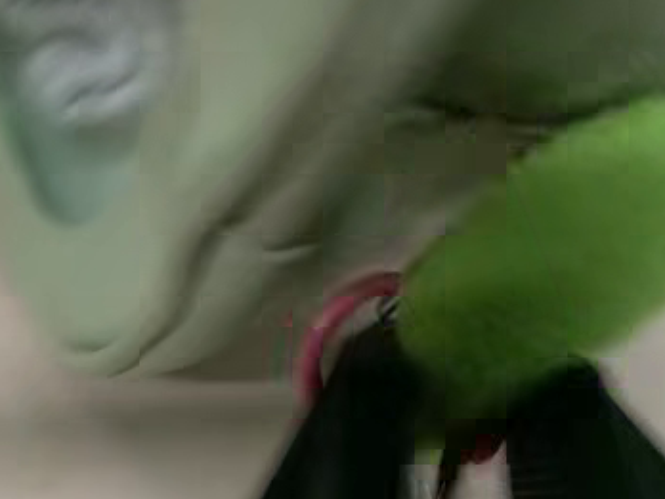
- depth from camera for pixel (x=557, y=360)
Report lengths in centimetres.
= 7.0
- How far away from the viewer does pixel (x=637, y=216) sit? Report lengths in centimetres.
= 6.0
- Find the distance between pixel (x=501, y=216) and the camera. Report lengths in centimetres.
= 6.3
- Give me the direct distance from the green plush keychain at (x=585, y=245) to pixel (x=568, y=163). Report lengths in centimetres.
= 0.7
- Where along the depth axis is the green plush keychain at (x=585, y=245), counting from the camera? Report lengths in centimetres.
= 6.2
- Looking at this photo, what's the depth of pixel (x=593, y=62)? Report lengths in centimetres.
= 6.3
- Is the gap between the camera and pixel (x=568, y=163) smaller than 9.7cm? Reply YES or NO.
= YES
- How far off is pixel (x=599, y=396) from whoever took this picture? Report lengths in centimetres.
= 7.1
